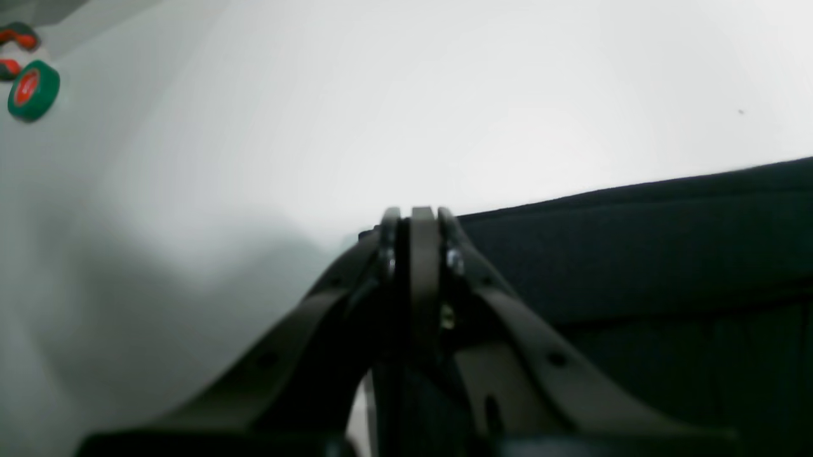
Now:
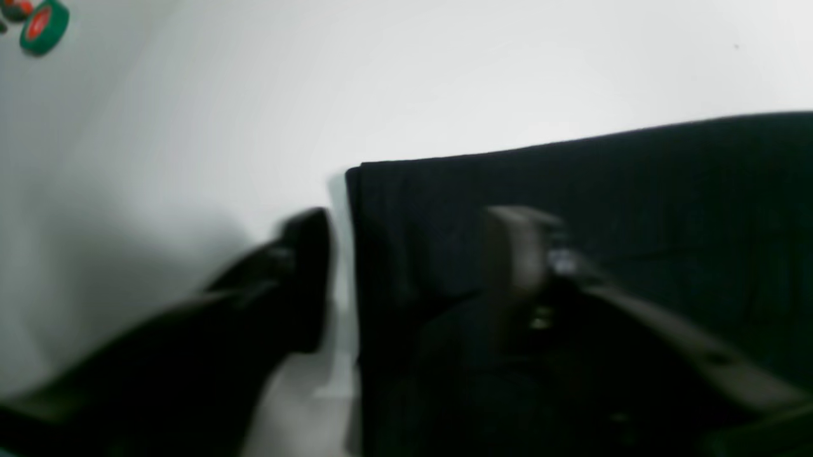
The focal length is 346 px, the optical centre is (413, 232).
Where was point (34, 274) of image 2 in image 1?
[30, 350]
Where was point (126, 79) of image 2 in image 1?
[125, 145]
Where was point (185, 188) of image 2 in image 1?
[185, 258]
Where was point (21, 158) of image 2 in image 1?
[18, 226]
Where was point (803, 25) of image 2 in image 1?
[808, 87]
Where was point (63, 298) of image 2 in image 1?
[59, 376]
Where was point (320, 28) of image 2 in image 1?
[320, 94]
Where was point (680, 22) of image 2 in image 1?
[683, 85]
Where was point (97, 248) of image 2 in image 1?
[95, 322]
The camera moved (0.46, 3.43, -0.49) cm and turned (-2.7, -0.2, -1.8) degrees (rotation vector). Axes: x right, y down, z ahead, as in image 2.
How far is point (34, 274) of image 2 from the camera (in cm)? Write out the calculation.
Same point in image 1: (30, 350)
Lens distortion: too large to triangulate
Depth ~ 25.4 cm
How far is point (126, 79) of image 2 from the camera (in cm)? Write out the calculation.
Same point in image 1: (125, 145)
Lens distortion: small
Corrected for the turn = (125, 145) rotated by (2.7, 0.2, 1.8) degrees = (126, 119)
Shift in y = 119 - 79 = 40 px
Pixels from centre = 119 - 232 = -113 px
Depth = (focal length * move down - pixels from centre * move ahead) / shift = (346 * 3.43 - (-113) * (-0.49)) / 40 = (1186.78 - 55.37) / 40 = 1131.41 / 40 = 28.3 cm
